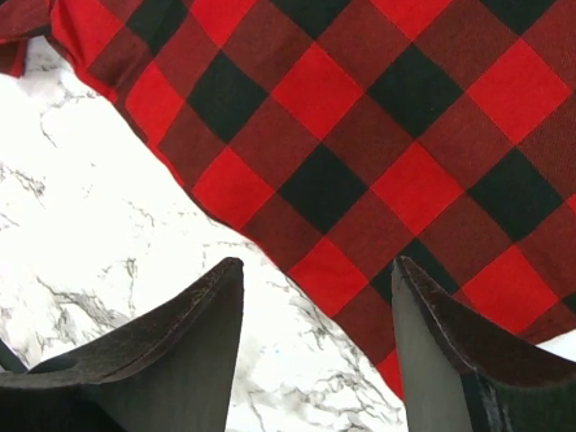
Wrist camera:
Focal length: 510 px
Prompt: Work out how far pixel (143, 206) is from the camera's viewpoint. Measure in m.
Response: The camera is 0.349 metres from pixel (143, 206).

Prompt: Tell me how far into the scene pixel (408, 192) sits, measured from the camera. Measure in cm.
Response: Maybe 28.5 centimetres.

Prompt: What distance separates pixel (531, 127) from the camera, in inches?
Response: 10.2 inches or so.

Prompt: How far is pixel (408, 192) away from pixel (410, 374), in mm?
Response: Best guess: 183 millimetres.

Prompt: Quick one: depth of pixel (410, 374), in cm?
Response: 11.4 centimetres or so.

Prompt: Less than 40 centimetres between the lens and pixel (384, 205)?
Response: Yes

